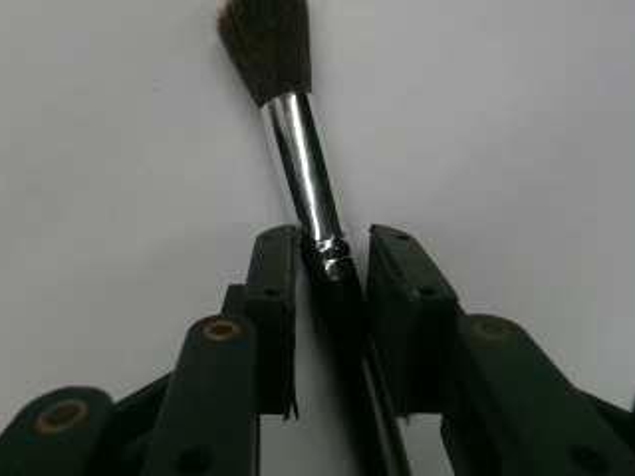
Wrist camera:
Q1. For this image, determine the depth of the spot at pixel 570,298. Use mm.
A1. Roughly 114 mm

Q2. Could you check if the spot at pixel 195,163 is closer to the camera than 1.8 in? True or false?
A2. False

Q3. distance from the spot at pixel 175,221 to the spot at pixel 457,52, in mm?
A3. Roughly 89 mm

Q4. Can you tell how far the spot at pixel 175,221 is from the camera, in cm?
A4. Roughly 11.0 cm

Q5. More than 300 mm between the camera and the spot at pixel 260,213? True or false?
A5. False

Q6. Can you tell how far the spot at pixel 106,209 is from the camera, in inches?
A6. Roughly 4.3 in

